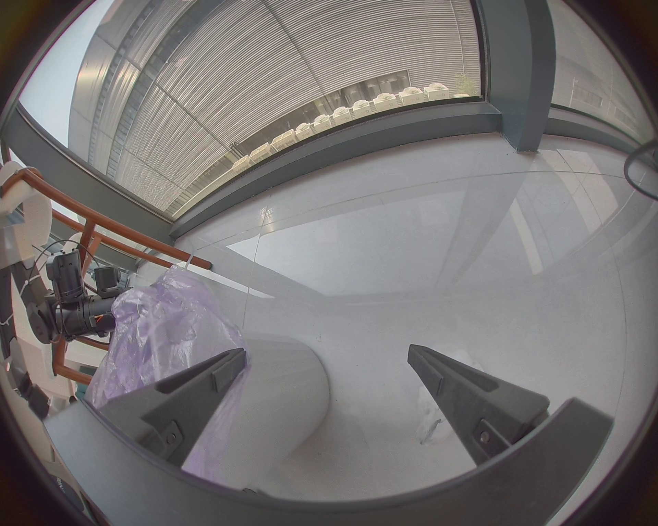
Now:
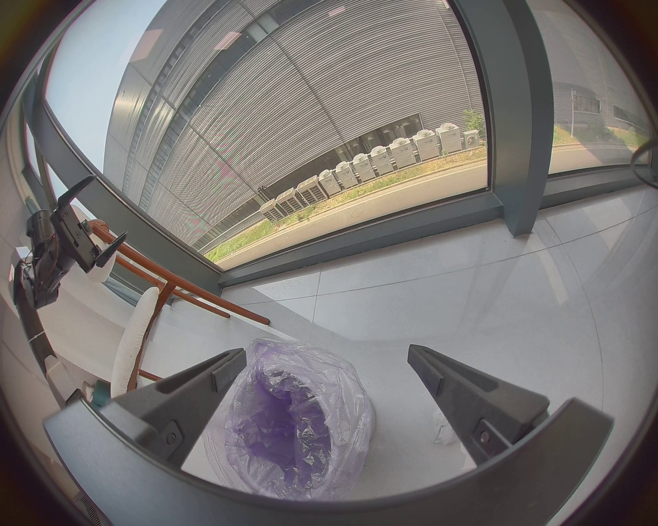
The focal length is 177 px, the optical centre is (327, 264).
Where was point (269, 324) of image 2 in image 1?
[211, 268]
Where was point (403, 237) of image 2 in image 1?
[374, 144]
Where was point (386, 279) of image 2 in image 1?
[349, 194]
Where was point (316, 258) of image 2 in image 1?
[265, 183]
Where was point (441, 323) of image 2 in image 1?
[429, 248]
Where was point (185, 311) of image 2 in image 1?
[146, 273]
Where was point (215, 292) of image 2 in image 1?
[167, 244]
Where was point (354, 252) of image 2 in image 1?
[310, 169]
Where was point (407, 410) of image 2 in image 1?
[377, 381]
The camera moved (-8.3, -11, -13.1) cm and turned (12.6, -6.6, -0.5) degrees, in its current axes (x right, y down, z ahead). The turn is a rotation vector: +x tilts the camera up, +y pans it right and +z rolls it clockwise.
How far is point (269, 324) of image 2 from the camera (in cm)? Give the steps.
Same point in image 1: (211, 268)
Lens distortion: too large to triangulate
Depth ≈ 66.5 cm
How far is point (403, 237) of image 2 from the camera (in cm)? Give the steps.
Same point in image 1: (374, 144)
Lens distortion: too large to triangulate
Depth ≈ 52.4 cm
